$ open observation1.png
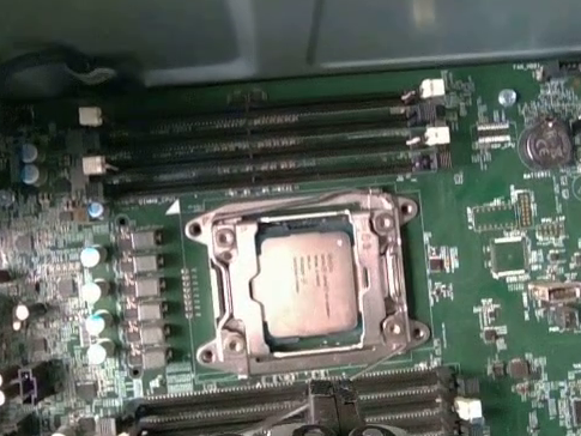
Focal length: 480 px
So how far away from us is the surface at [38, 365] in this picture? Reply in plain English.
I'd say 201 mm.
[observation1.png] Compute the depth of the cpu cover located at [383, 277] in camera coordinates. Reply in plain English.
It's roughly 205 mm from the lens.
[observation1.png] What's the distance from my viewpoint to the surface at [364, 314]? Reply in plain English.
Looks like 204 mm.
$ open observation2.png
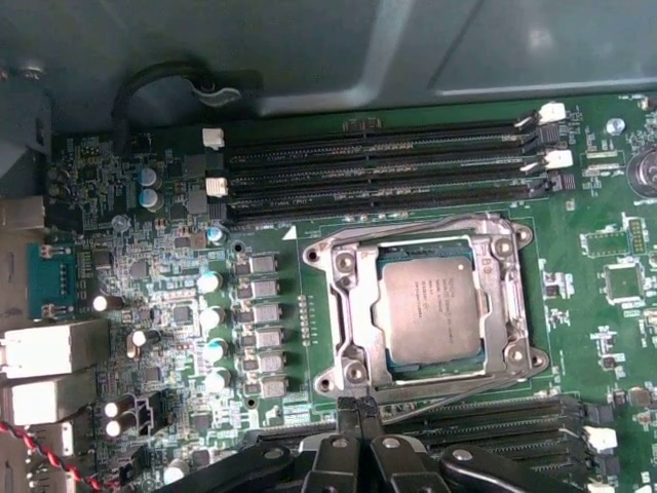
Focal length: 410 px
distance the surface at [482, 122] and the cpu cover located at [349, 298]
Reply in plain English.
100 mm or so.
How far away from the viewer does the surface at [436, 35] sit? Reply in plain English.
134 mm, roughly.
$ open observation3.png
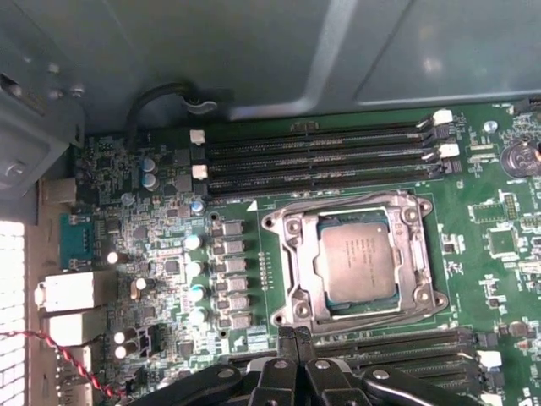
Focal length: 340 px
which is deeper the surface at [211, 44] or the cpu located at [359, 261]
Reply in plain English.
the cpu located at [359, 261]
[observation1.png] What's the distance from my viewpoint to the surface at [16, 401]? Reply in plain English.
About 207 mm.
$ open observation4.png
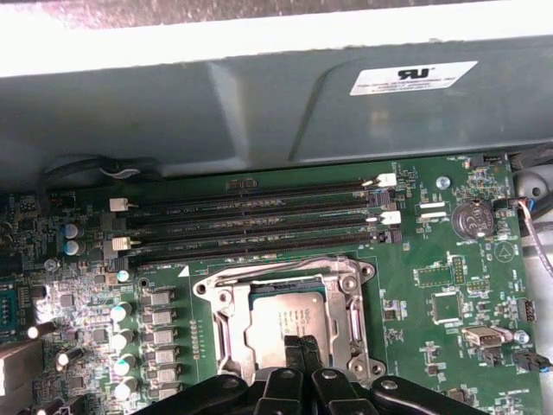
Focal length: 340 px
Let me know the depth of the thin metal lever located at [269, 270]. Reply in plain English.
It's roughly 191 mm from the lens.
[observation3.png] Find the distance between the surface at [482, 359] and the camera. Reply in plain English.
About 173 mm.
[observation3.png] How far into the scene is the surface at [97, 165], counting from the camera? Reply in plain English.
Roughly 199 mm from the viewpoint.
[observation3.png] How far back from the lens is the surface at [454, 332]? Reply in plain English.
186 mm.
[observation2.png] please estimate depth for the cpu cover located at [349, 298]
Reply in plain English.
It's 171 mm away.
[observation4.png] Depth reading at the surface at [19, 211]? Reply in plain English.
The surface at [19, 211] sits about 191 mm away.
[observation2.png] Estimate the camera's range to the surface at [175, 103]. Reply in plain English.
165 mm or so.
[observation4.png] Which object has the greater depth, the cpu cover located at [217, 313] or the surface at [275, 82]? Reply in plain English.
The cpu cover located at [217, 313] is deeper.
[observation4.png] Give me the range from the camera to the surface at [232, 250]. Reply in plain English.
192 mm.
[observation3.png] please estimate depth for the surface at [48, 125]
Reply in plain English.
136 mm or so.
